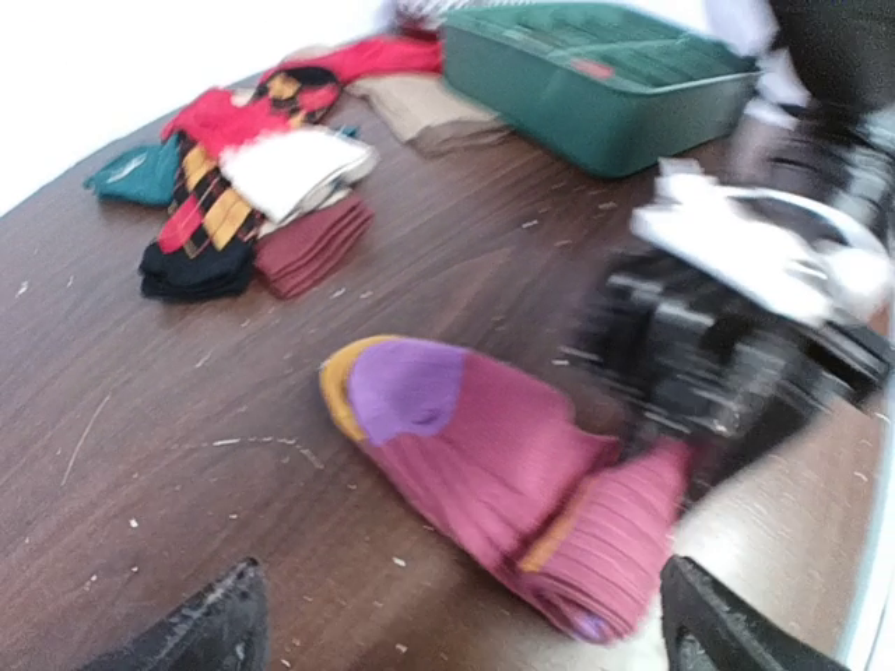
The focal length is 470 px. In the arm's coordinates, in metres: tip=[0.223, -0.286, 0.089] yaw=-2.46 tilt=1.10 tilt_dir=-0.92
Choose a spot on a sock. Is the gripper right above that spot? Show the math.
Sock: pixel (473, 439)
Going straight down, the gripper lands at: (455, 619)
Offset right in the image ≈ 0.006 m
Offset up in the image ≈ 0.069 m
Image right, in the arm's axes = (cos(yaw), sin(yaw)) = (cos(-2.46), sin(-2.46)) = (-0.777, -0.630)
Image up, in the arm's axes = (-sin(yaw), cos(yaw)) = (0.630, -0.777)
Move = offset right × image right + offset up × image up = 0.006 × (-0.777, -0.630) + 0.069 × (0.630, -0.777) = (0.039, -0.057) m
Target = tip + move = (0.223, -0.286) + (0.039, -0.057) = (0.262, -0.343) m
Length of the move = √(0.039² + (-0.057)²) = 0.069 m
Lined up (within 0.02 m)? 0.069 ≥ 0.02, so no
